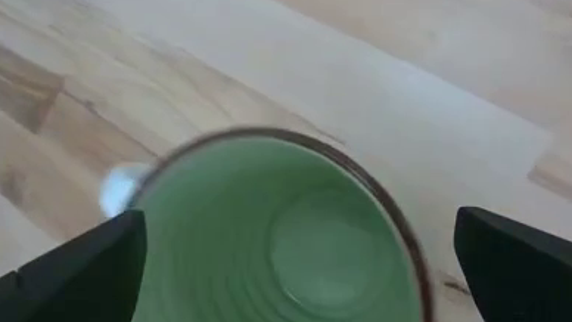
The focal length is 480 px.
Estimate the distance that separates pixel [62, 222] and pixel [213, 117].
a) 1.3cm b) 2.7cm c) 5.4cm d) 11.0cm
d
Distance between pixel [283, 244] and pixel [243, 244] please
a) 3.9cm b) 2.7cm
b
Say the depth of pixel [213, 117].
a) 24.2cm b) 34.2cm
a
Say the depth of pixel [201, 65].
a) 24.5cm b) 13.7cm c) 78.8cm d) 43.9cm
a
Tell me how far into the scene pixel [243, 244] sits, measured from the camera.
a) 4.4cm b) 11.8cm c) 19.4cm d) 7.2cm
c
